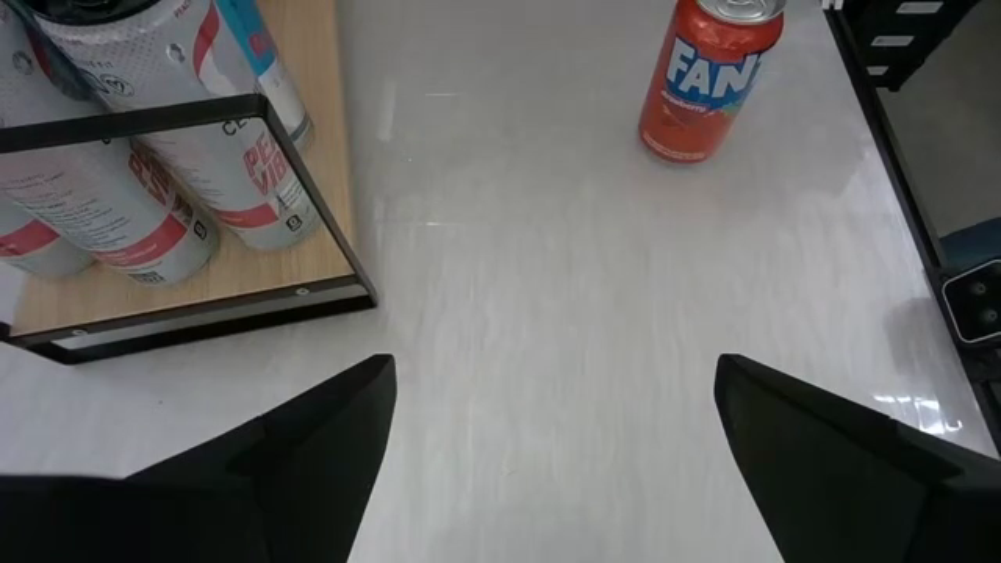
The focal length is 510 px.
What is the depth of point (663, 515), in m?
0.28
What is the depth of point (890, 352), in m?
0.32
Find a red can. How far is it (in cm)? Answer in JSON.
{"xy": [724, 32], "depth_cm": 28.8}
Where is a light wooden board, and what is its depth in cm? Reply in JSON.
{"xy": [99, 296], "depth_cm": 28.9}
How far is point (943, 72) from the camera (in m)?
1.49
